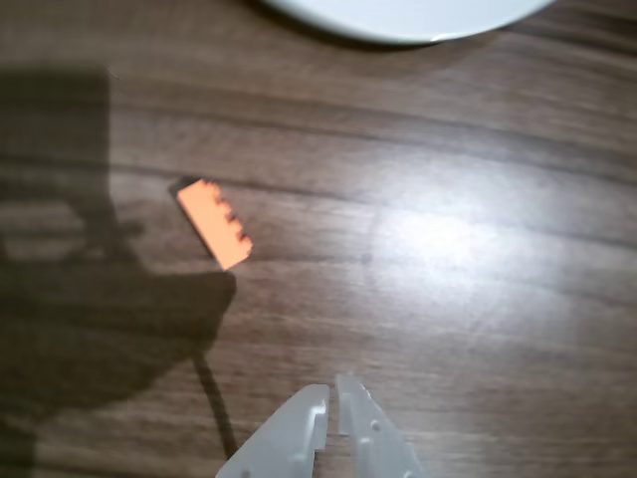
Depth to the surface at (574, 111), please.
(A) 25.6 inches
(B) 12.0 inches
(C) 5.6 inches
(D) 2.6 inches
(C) 5.6 inches
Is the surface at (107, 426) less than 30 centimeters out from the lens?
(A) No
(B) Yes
(B) Yes
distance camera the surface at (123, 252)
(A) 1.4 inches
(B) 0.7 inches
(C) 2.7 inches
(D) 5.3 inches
(D) 5.3 inches
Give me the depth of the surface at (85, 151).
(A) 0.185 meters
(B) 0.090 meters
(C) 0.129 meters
(C) 0.129 meters
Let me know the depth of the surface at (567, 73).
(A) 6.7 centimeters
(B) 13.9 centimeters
(B) 13.9 centimeters
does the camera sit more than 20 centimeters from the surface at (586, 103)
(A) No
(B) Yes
(A) No
